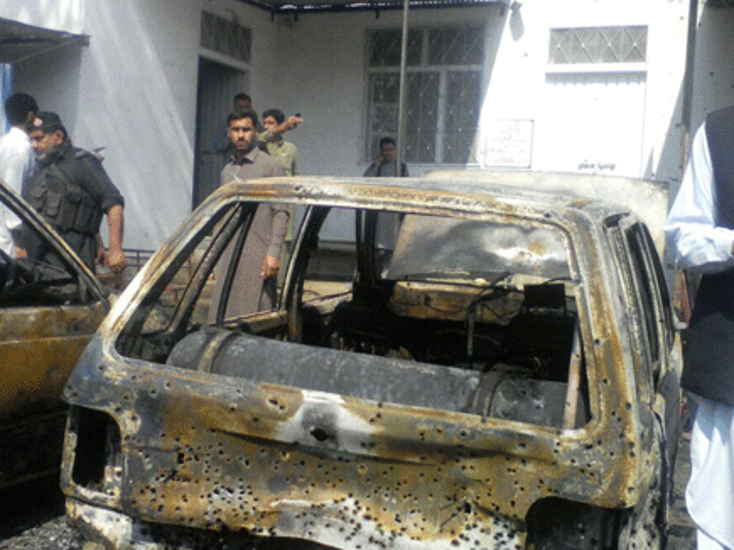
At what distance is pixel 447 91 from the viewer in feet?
39.7

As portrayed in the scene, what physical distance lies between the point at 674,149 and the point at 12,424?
8.35 meters

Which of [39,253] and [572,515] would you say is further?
[39,253]

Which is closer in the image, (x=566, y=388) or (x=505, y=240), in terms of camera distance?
(x=566, y=388)

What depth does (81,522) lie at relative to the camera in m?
2.70

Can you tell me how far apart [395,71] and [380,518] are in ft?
34.4

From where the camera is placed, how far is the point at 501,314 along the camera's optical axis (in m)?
4.29

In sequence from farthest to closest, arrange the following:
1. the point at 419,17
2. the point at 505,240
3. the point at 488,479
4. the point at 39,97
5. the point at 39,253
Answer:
the point at 419,17, the point at 39,97, the point at 39,253, the point at 505,240, the point at 488,479

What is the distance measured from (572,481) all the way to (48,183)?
4.95 m

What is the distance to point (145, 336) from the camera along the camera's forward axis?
10.0ft

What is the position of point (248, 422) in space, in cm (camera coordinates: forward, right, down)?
(252, -30, 37)

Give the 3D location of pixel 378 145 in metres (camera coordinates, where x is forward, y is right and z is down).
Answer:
(11.56, 0.14, -1.50)

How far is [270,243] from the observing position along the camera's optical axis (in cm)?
586

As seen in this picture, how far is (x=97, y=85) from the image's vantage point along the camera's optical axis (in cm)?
1029

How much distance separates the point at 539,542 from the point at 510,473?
186 mm

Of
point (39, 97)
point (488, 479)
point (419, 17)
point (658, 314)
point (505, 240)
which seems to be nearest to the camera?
point (488, 479)

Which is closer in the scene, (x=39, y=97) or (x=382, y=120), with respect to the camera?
(x=39, y=97)

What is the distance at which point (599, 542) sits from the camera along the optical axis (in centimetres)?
234

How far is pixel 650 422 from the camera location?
2512mm

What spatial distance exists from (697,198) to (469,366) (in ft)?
3.92

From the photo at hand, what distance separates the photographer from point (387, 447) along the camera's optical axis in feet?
7.94

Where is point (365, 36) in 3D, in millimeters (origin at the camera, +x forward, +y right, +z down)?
(12587, -21, -3025)

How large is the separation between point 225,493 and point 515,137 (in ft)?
31.1
